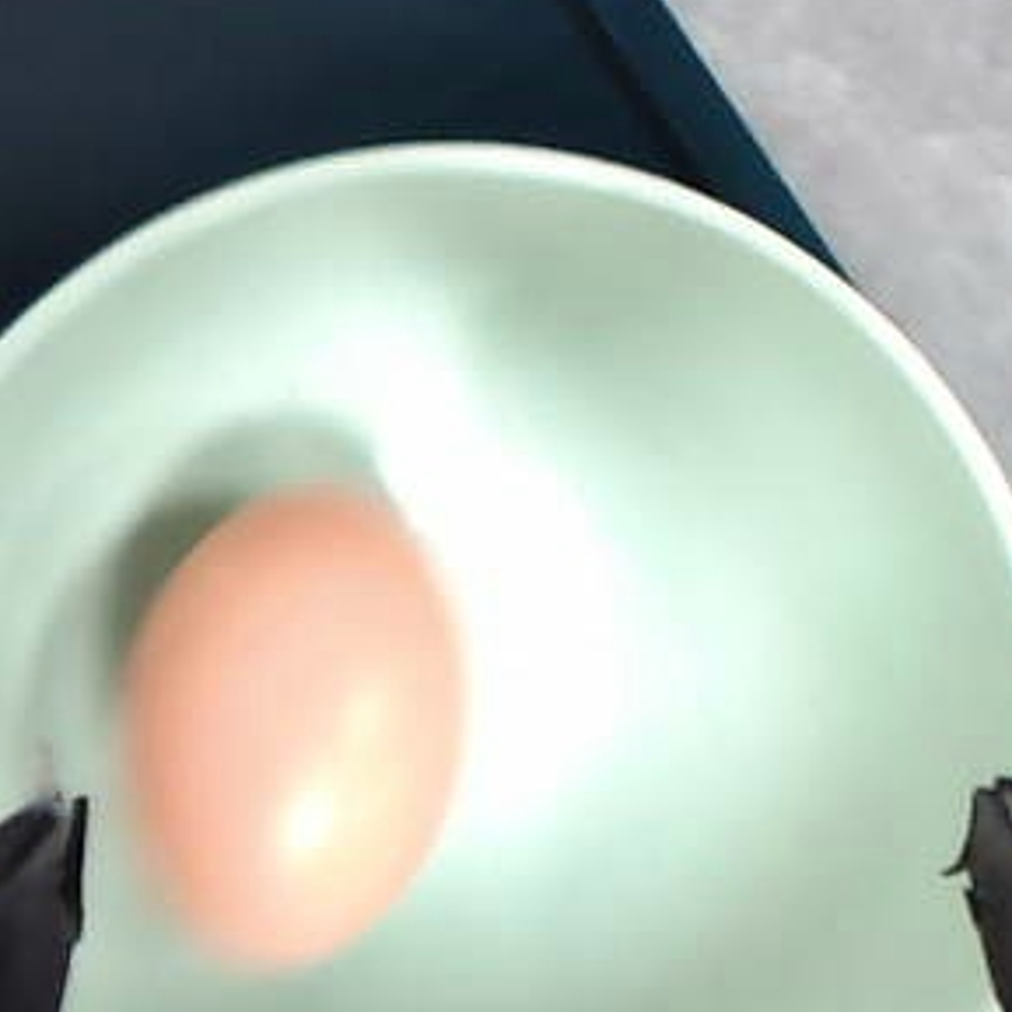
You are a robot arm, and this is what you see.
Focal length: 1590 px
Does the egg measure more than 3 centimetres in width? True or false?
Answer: True.
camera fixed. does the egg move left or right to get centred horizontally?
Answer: Right.
